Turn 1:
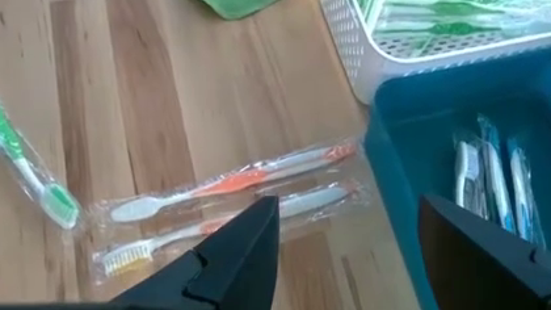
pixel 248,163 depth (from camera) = 33.1 centimetres.
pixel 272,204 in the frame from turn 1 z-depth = 10.0 centimetres.
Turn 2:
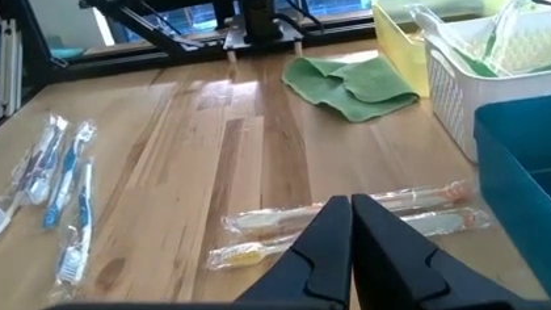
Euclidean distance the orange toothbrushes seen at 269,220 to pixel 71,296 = 14.7 centimetres.
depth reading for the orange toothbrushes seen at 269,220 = 34.1 centimetres.
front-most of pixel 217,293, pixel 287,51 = Pixel 217,293.
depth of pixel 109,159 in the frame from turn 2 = 47.1 centimetres.
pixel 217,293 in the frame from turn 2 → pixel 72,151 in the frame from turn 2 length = 27.8 centimetres.
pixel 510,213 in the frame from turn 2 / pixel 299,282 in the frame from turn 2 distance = 26.1 centimetres.
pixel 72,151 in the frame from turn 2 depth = 48.0 centimetres.
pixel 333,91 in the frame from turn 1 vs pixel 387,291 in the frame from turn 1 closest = Pixel 387,291 in the frame from turn 1.
